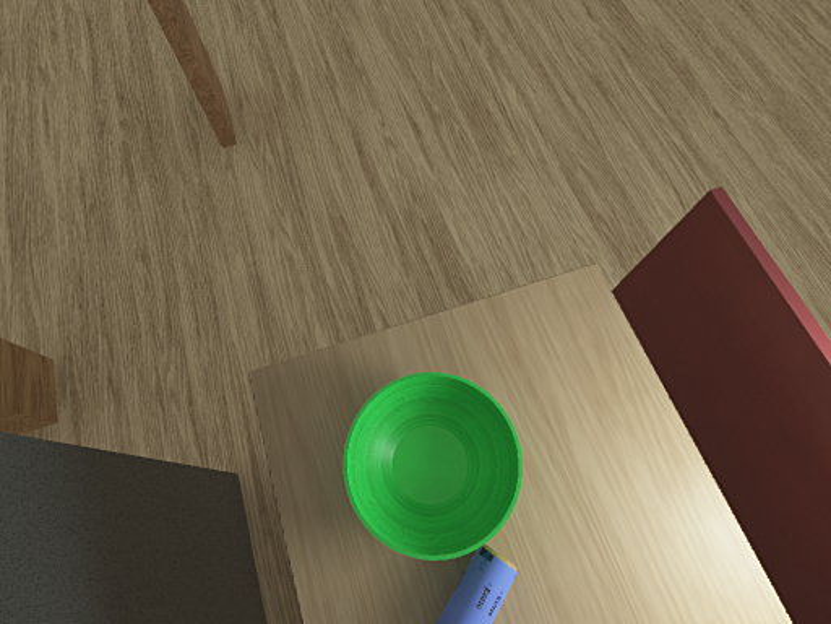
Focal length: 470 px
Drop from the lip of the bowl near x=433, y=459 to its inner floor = 7.3 centimetres
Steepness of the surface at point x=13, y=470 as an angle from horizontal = 90°
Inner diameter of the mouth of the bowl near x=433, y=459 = 20.9 centimetres
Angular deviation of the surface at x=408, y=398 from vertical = 37°
